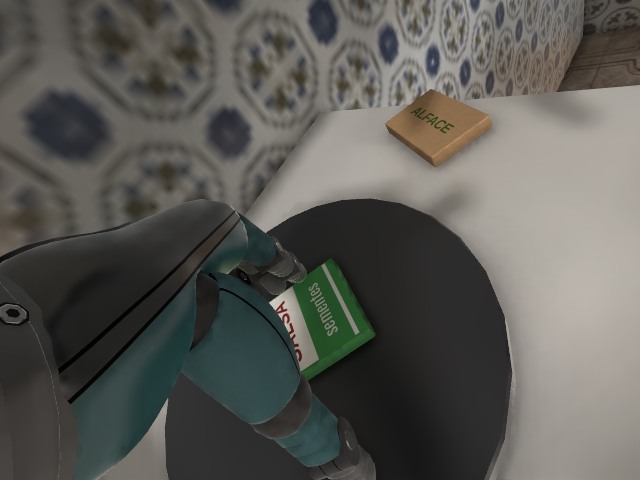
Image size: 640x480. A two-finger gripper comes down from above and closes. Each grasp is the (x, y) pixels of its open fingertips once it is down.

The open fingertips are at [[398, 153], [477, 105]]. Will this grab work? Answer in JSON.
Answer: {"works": true}

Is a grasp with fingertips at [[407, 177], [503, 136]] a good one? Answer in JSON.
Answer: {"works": false, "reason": "slips"}

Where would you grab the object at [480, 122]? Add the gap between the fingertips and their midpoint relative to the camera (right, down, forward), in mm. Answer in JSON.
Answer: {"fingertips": [[398, 153], [470, 101]], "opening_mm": 83, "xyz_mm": [113, -111, 320]}

